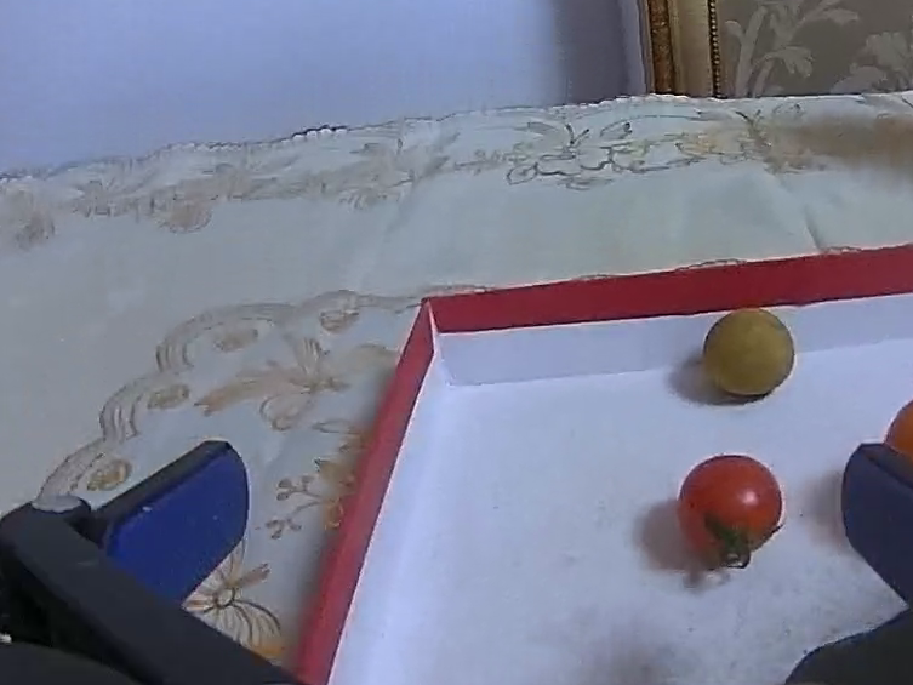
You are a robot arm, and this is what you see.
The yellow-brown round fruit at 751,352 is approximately 3 cm in width.
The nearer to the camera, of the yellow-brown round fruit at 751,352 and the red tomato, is the red tomato.
